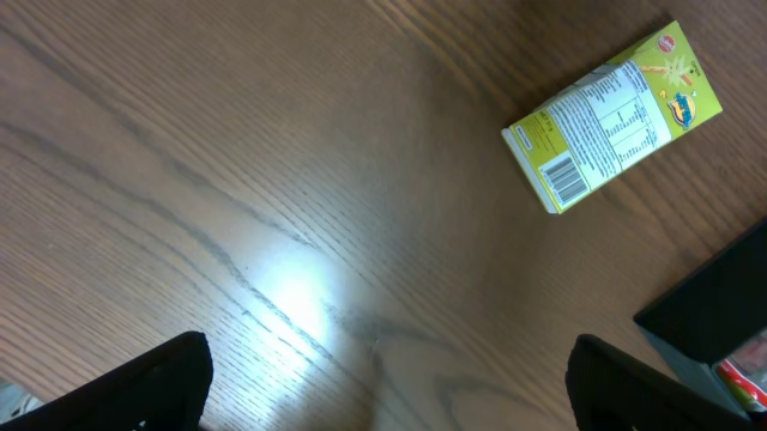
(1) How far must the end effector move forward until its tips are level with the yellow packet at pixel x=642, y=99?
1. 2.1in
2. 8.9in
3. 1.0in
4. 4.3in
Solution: 2
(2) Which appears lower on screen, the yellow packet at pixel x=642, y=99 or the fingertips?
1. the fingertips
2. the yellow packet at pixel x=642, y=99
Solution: 1
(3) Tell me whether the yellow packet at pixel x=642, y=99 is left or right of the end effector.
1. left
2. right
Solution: 2
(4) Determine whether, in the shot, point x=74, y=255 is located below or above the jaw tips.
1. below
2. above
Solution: 2
